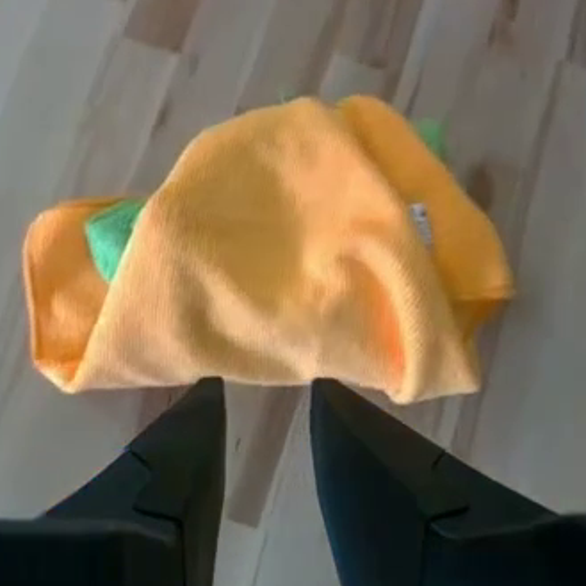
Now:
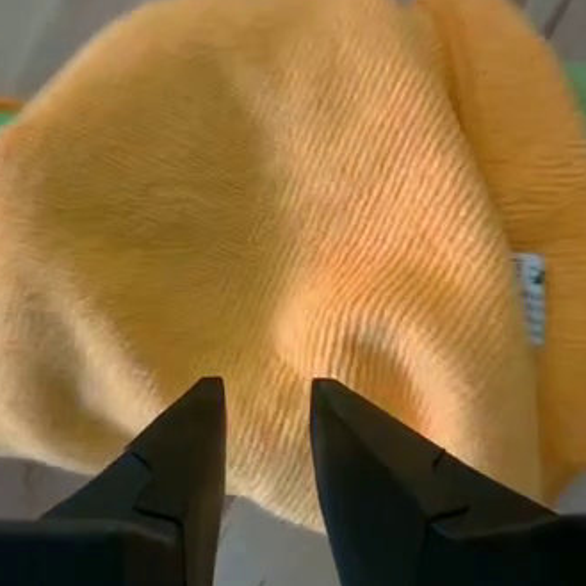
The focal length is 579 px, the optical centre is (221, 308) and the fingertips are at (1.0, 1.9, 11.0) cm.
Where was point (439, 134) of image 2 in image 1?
[360, 160]
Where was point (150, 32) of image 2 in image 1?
[215, 137]
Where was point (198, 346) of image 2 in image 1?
[268, 280]
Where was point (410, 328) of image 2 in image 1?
[369, 247]
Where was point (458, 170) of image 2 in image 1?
[373, 174]
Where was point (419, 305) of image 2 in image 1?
[371, 236]
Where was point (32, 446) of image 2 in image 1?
[184, 362]
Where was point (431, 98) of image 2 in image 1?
[353, 145]
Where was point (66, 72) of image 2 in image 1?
[178, 163]
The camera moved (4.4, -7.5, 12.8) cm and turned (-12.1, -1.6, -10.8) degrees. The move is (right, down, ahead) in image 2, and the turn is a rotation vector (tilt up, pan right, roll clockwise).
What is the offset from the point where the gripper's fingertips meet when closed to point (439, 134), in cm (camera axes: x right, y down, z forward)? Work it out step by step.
In image 1: (360, 160)
Lens distortion: small
Without the rotation = (360, 160) rotated by (12.1, 1.6, 10.8) degrees = (428, 53)
Disparity in y = 53 - 134 = -81 px
Pixels from centre = 53 - 308 = -255 px
Depth = (focal length * move down - pixels from centre * move ahead) / disparity = (579 * (-7.5) - (-255) * 12.8) / (-81) = (-4342.5 - (-3264)) / (-81) = -1078.5 / (-81) = 13.3 cm
Right of the camera = (x - centre x) * depth / focal length = (439 - 221) * 13.3 / 579 = 5.0 cm
Down from the camera = (y - centre y) * depth / focal length = (134 - 308) * 13.3 / 579 = -4.0 cm
From the fingertips = (right, down, depth) - fingertips = (5.0, -4.0, 13.3) - (1.0, 1.9, 11.0) = (4.0, -5.9, 2.3) cm
Would the fingertips close on that exact spot? no
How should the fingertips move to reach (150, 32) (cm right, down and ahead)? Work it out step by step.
In image 1: (215, 137)
Lens distortion: small
Without the rotation = (215, 137) rotated by (12.1, 1.6, 10.8) degrees = (279, -3)
Disparity in x = 279 - 150 = 129 px
Pixels from centre = 279 - 221 = 58 px
Depth = (focal length * move right - pixels from centre * move ahead) / disparity = (579 * 4.4 - 58 * 12.8) / 129 = (2547.6 - 742.4) / 129 = 1805.2 / 129 = 14.0 cm
Right of the camera = (x - centre x) * depth / focal length = (150 - 221) * 14.0 / 579 = -1.7 cm
Down from the camera = (y - centre y) * depth / focal length = (32 - 308) * 14.0 / 579 = -6.7 cm
From the fingertips = (right, down, depth) - fingertips = (-1.7, -6.7, 14.0) - (1.0, 1.9, 11.0) = (-2.7, -8.6, 3.0) cm
Would the fingertips close on that exact spot? no
